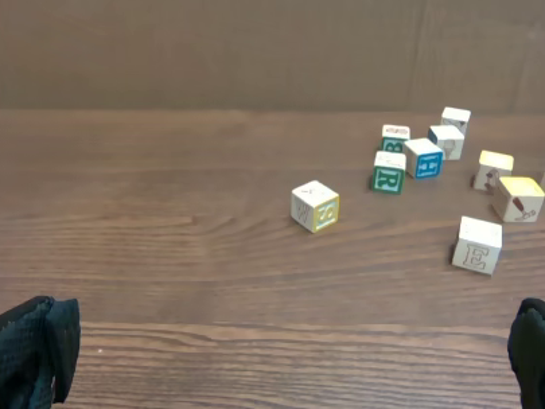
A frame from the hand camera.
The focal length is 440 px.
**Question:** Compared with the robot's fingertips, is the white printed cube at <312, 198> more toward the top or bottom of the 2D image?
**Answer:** top

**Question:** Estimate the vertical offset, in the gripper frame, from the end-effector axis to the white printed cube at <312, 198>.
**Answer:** down by 11.9 centimeters

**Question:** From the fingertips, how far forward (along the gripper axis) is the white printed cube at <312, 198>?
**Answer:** 25.9 centimeters

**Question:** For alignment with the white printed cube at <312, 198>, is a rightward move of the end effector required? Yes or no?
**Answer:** yes

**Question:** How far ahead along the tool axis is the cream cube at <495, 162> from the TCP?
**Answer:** 32.0 centimeters

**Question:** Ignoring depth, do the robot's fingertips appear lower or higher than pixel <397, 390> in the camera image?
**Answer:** higher

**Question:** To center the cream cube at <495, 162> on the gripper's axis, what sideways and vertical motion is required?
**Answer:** right by 21.6 centimeters, down by 11.2 centimeters

